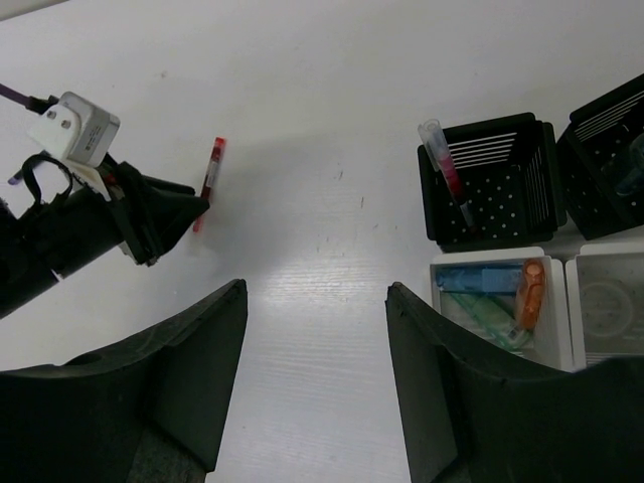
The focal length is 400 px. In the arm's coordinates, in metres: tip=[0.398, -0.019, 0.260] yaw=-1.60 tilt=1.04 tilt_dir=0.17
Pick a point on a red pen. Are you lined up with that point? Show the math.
Red pen: at (219, 143)
Spot straight below the gripper: (408, 292)
Error right in the picture ~ -0.209 m
Error up in the picture ~ 0.170 m
Picture right, in the arm's axes = (cos(yaw), sin(yaw)) = (cos(-1.60), sin(-1.60)) = (-0.029, -1.000)
Picture up, in the arm's axes = (-sin(yaw), cos(yaw)) = (1.000, -0.029)
Move = error right * picture right + error up * picture up = -0.209 * (-0.029, -1.000) + 0.170 * (1.000, -0.029) = (0.176, 0.204) m
Target = tip + move = (0.398, -0.019) + (0.176, 0.204) = (0.574, 0.185) m
Length of the move = sqrt(0.176**2 + 0.204**2) = 0.269 m
Lined up (within 0.02 m)? 0.269 >= 0.02, so no
